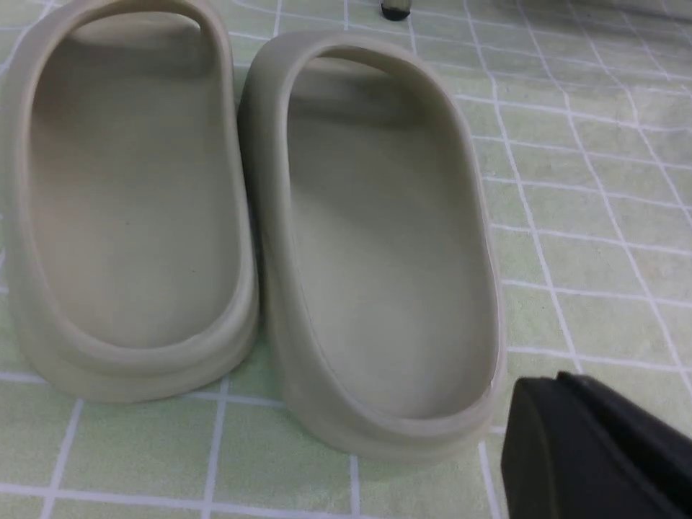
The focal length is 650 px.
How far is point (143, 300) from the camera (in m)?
0.238
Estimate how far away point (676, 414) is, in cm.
26.5
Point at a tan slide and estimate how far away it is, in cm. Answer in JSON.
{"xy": [384, 246], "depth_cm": 27.9}
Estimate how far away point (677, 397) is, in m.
0.271
